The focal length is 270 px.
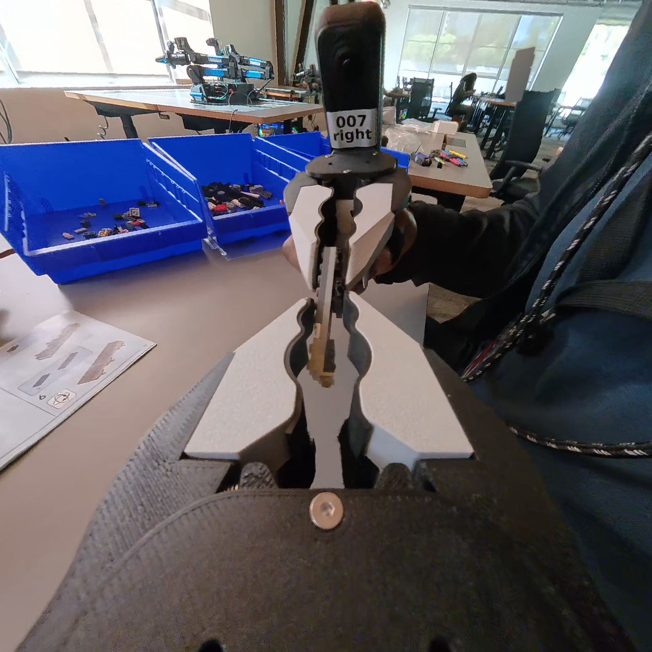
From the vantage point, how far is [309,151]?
0.737 meters

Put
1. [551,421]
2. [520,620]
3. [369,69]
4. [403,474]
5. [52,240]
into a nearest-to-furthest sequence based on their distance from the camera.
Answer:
1. [520,620]
2. [403,474]
3. [551,421]
4. [369,69]
5. [52,240]

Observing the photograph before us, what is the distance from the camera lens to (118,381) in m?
0.257

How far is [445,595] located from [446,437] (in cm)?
3.1

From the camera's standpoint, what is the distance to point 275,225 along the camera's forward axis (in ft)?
1.582

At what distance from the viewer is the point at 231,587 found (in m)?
0.042

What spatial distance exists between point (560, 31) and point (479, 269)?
7.117 m

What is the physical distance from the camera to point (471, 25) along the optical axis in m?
4.795

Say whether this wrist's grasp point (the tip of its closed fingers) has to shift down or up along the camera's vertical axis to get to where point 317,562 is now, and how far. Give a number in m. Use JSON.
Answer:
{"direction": "down", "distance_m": 0.054}

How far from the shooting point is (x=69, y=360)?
26.9cm

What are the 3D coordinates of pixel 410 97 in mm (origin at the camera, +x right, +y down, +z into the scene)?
(1311, -3558, 4268)

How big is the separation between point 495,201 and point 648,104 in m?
3.284

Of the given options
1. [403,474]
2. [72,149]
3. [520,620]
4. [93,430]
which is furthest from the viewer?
[72,149]

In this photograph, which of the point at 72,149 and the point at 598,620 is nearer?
the point at 598,620

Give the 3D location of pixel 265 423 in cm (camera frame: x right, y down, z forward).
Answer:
(-1.6, 2.5, 7.1)

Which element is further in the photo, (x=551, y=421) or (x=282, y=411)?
(x=551, y=421)

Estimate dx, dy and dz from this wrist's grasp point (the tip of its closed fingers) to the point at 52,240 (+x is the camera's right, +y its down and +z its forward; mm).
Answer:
(-424, -116, 271)

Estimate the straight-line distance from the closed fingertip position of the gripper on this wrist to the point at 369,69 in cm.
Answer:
16.1

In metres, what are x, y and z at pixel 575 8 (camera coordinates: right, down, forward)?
(3.837, -4.870, 4.202)

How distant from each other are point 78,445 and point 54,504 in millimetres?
41

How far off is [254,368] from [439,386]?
0.187 feet

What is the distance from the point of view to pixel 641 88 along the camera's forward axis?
161mm

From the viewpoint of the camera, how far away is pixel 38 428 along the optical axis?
22.0cm

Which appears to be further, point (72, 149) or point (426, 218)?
point (72, 149)

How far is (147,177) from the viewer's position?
0.556 meters

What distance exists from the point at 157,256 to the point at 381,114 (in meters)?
0.356

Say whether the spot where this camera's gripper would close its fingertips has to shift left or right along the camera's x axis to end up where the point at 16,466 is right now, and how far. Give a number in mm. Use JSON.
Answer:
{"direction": "left", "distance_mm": 226}
